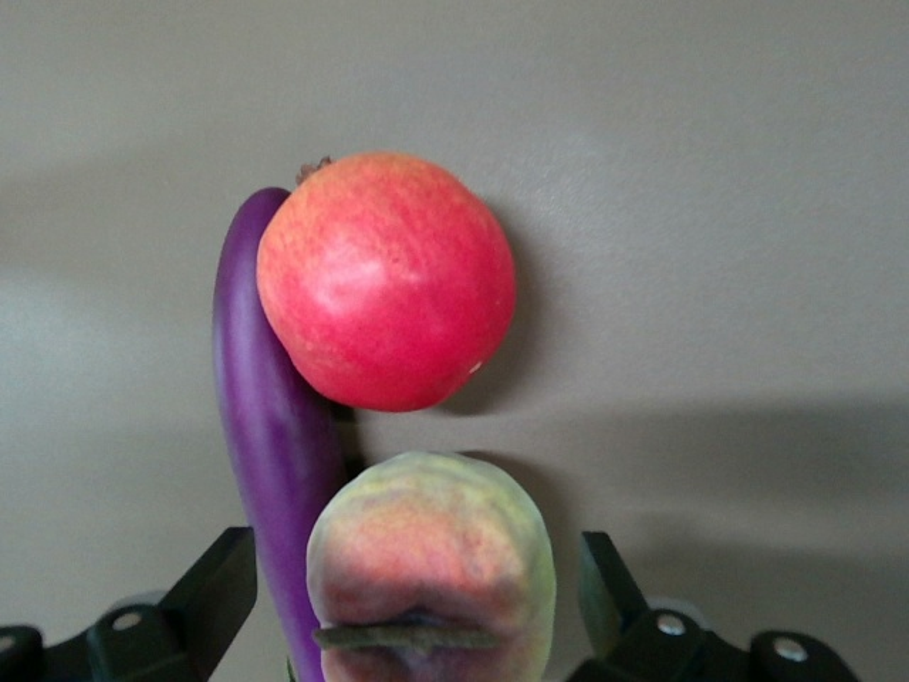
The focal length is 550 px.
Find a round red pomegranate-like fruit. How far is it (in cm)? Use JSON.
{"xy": [387, 280], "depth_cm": 14.2}
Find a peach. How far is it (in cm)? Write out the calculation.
Position in the image: (426, 547)
Edges: (307, 566), (553, 566)
Span in the image = 553 - 307 = 246 px
Real span ≈ 7.2 cm
Distance = focal length × real span / span in the image = 550 × 7.2 / 246 = 16.1 cm
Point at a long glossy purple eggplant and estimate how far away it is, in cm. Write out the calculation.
Position in the image: (270, 426)
Edges: (231, 449), (333, 426)
Span in the image = √((333 - 231)² + (449 - 426)²) = 105 px
Real span ≈ 3.5 cm
Distance = focal length × real span / span in the image = 550 × 3.5 / 105 = 18.3 cm
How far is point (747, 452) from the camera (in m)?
0.177
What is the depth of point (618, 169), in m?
0.189
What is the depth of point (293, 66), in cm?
23.0
